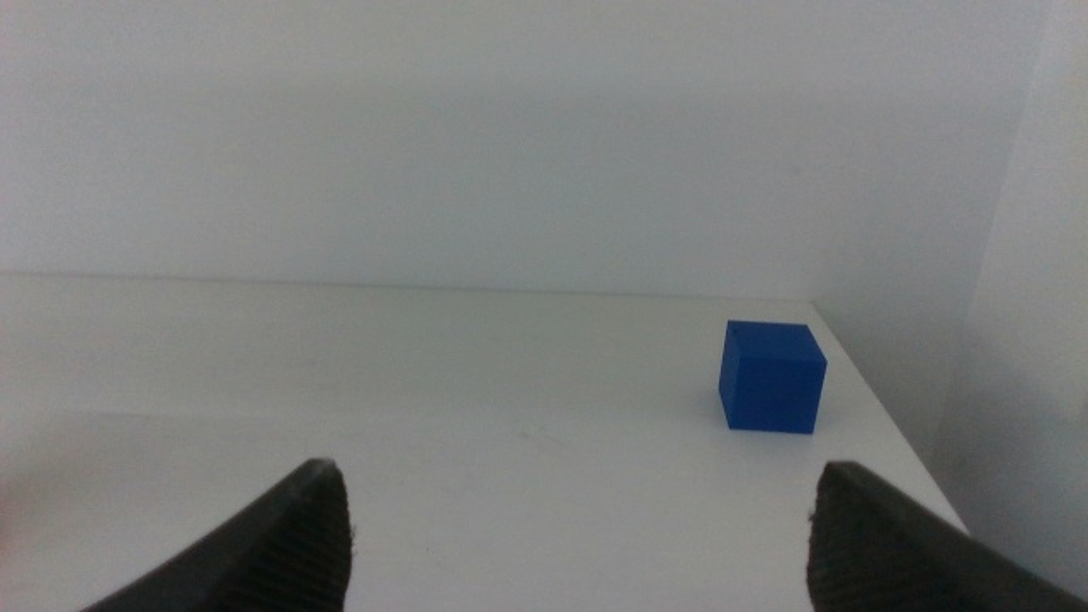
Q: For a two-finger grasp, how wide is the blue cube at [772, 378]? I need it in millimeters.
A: 61mm.
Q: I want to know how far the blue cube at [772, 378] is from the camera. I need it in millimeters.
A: 467mm.
